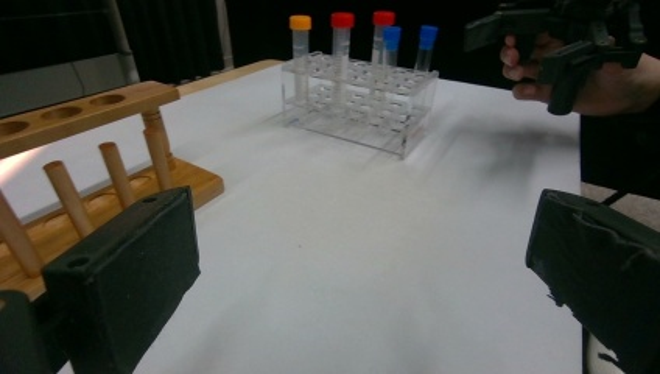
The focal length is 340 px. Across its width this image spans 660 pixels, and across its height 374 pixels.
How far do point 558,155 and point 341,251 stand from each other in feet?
0.94

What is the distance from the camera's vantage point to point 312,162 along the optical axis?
34.1 cm

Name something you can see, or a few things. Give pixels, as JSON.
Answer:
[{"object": "clear rack", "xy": [358, 97]}]

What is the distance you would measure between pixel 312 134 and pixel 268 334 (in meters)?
0.25

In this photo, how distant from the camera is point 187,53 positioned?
7.667ft

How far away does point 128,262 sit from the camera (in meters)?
0.06

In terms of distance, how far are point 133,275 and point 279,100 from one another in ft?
1.47

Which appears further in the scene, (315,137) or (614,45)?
(315,137)

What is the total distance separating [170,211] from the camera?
0.246 feet

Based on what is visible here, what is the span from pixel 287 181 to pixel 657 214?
1.77m

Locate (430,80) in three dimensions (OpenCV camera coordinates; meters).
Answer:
(0.103, -0.110, 0.345)

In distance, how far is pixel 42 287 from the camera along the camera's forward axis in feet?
0.62

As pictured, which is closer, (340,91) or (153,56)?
(340,91)

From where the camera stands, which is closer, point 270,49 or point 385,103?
point 385,103

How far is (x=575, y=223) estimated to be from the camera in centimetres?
7.0

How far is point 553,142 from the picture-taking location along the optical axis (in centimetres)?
39.3

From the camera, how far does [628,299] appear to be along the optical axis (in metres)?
0.06

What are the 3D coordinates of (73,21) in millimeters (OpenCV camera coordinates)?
(-1310, -853, 1716)
